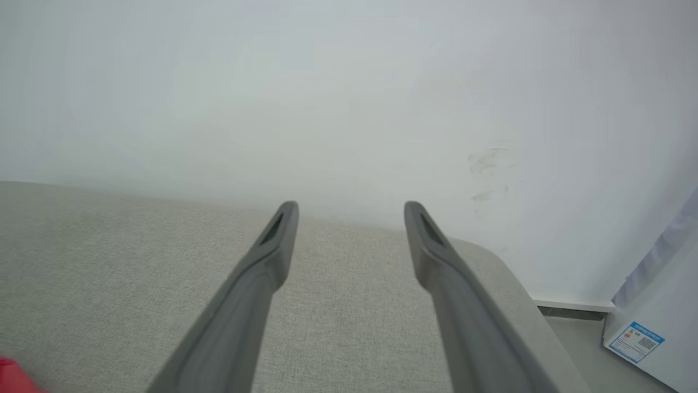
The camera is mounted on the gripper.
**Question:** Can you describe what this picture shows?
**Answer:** Two grey gripper fingers reach out over a grey fabric-like surface against a white wall, with a bit of something red at the lower left and a white object with a blue and white label at the right.

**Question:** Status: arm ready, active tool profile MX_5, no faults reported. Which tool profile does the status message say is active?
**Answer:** MX_5

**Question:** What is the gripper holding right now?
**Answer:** Nothing, it is empty.

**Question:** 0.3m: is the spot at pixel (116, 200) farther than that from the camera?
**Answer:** Yes

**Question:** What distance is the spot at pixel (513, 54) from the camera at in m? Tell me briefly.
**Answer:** The distance between the lens and the spot at pixel (513, 54) is 0.511m.

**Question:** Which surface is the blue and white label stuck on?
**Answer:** The label is on the white object at the right edge of the photo.

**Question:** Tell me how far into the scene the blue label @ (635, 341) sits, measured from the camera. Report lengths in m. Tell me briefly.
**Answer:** The z-distance from the camera to the blue label @ (635, 341) is 0.653m.

